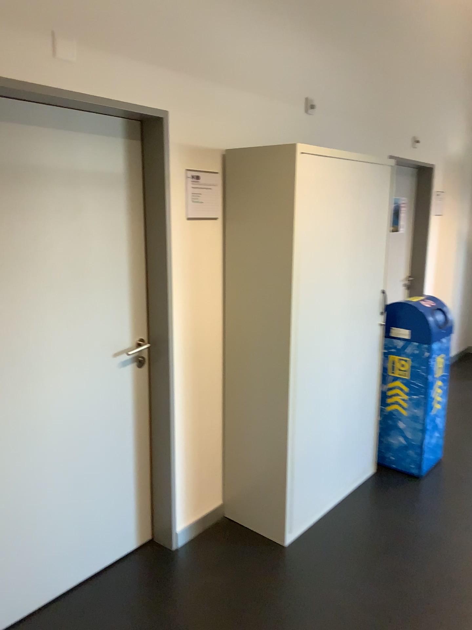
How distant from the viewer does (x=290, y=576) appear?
2.34 metres

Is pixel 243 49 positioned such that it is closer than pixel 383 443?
Yes

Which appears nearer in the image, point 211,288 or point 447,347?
point 211,288

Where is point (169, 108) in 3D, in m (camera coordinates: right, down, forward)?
(-0.27, -0.84, 2.19)

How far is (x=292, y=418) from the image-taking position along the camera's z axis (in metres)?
2.45

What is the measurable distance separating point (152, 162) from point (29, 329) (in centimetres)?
87

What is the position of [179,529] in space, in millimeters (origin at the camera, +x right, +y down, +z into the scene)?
(-271, 1079, 2557)

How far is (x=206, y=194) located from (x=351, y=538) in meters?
1.83

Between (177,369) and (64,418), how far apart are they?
544 millimetres

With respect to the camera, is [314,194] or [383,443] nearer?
[314,194]

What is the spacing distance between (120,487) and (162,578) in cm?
44

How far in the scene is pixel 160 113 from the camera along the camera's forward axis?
2.15 metres

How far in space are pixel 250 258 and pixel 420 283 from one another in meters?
2.88

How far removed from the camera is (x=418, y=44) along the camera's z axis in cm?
409

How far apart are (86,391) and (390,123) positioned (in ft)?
9.76

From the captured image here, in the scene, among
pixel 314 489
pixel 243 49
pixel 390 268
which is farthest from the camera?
pixel 390 268

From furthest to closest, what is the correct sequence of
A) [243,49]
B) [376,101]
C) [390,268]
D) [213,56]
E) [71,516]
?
1. [390,268]
2. [376,101]
3. [243,49]
4. [213,56]
5. [71,516]

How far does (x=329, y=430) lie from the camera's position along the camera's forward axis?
277cm

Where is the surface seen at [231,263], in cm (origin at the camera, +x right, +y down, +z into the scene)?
(-2, -22, 254)

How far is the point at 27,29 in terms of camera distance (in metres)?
1.69

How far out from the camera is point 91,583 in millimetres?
2287

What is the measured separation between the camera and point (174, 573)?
2.37m

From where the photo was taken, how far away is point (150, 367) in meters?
2.44
